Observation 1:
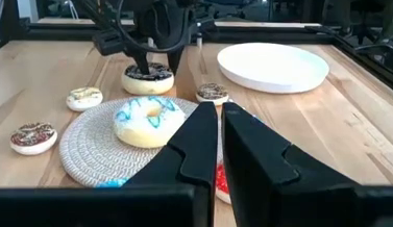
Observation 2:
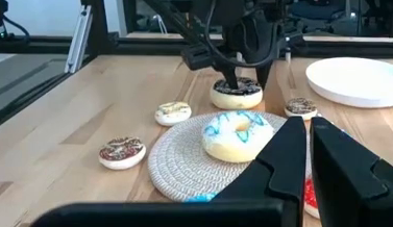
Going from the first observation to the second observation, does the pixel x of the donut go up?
yes
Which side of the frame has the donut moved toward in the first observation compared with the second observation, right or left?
left
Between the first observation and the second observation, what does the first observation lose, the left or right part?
left
